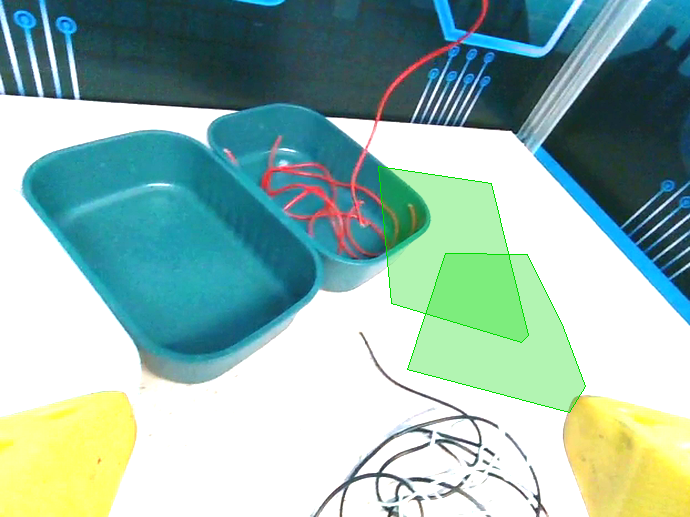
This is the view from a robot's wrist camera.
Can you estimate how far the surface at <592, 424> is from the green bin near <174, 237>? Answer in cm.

40.4

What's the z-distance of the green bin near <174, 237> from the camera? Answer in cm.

42.2

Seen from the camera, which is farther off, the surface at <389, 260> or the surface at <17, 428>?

surface at <389, 260>

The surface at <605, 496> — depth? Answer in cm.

8.0

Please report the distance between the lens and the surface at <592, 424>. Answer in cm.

8.4

